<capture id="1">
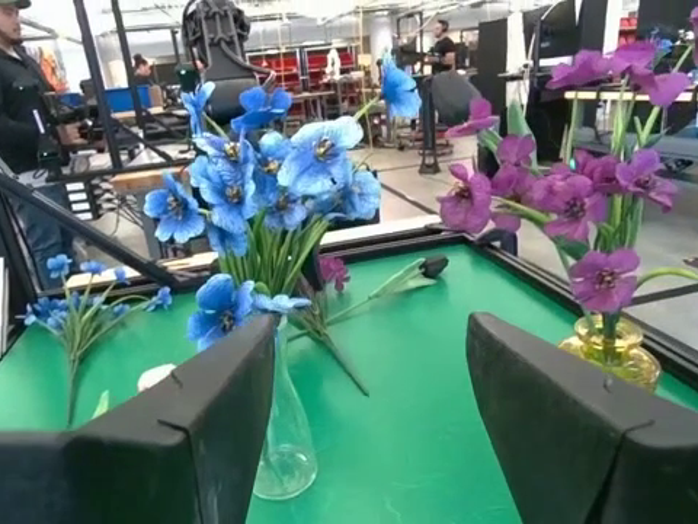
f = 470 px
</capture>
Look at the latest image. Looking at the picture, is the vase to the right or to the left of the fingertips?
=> Right.
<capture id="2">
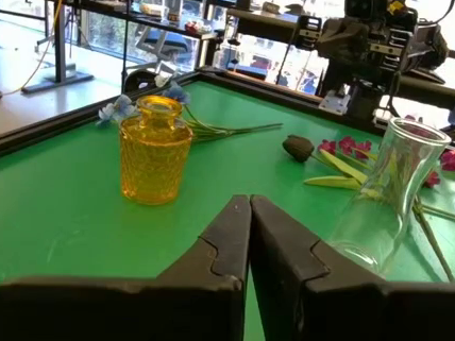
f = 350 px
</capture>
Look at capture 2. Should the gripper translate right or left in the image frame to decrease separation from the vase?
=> Left.
